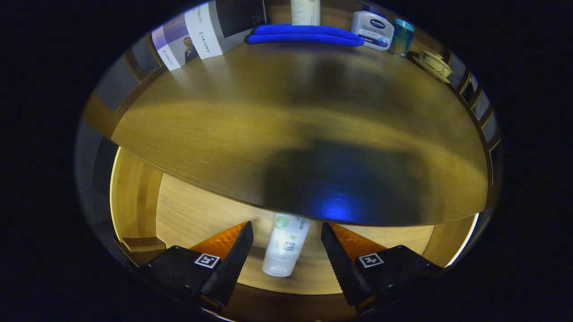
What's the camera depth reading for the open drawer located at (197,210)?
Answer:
16.5cm.
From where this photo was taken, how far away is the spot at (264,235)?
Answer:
15.4cm.
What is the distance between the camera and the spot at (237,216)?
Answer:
16.2cm.
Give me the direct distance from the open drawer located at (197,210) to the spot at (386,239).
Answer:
26.3cm.
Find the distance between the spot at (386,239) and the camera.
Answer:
14.2cm.
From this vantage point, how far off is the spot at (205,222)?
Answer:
16.1cm.
